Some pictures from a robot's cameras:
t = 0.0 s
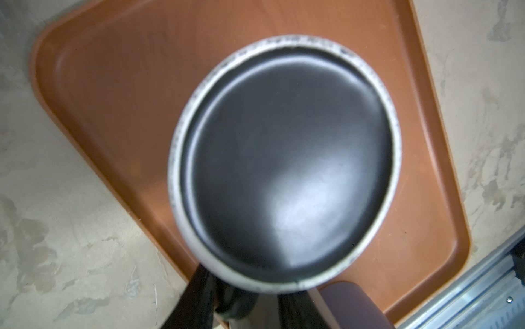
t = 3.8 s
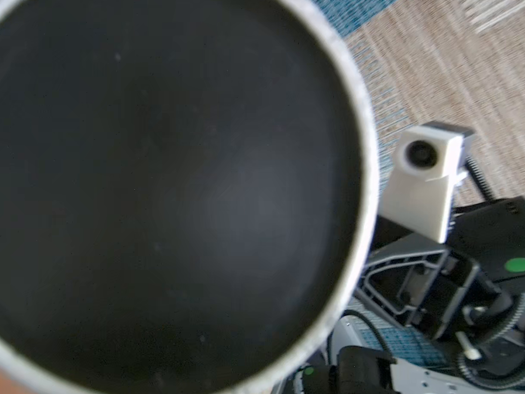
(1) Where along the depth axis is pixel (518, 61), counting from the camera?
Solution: 58.2cm
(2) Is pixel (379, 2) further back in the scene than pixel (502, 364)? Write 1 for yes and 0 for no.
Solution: 1
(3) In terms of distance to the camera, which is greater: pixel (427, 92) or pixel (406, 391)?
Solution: pixel (427, 92)
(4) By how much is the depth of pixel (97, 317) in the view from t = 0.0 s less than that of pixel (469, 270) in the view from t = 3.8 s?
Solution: 9.4cm
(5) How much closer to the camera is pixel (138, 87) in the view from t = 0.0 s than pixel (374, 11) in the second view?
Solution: 47.9cm
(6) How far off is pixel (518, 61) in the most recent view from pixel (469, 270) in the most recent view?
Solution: 49.3cm
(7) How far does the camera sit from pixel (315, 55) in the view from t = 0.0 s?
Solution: 5.9cm
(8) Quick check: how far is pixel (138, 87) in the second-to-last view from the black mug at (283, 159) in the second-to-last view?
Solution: 12.3cm
